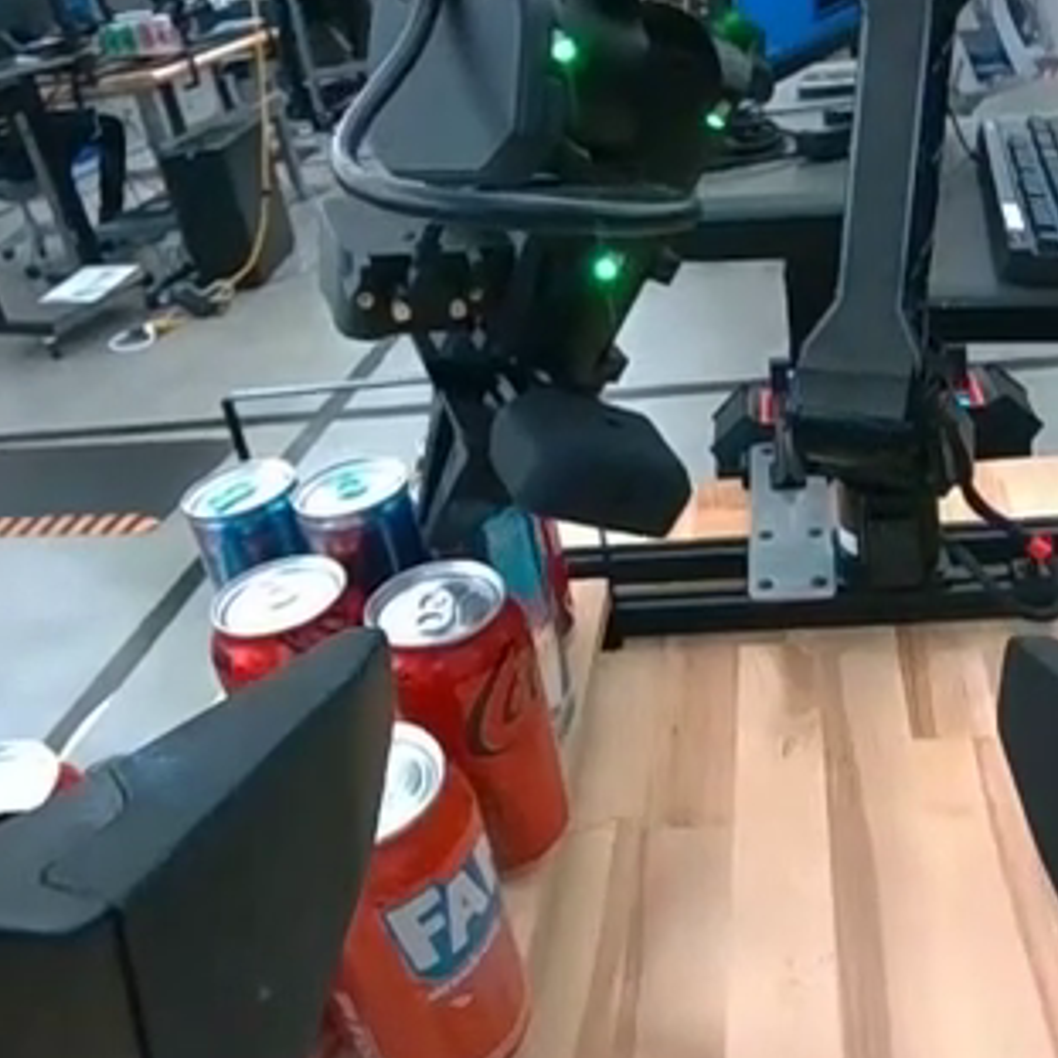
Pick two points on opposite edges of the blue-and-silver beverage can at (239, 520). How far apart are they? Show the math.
Physical size ≈ 4.5 cm
Edges: (196, 537), (292, 501)
Size in pixels = sqrt((292 - 196)^2 + (537 - 501)^2) = 103 px
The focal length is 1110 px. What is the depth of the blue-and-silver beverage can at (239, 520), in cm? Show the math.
Distance = focal length * physical size / size in pixels = 1110 * 4.5 / 103 = 48.5 cm
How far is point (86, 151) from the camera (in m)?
4.58
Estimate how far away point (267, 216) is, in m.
4.51
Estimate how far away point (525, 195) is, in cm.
32.2
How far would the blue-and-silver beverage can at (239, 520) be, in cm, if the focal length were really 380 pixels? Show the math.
Distance = focal length * physical size / size in pixels = 380 * 4.5 / 103 = 16.6 cm
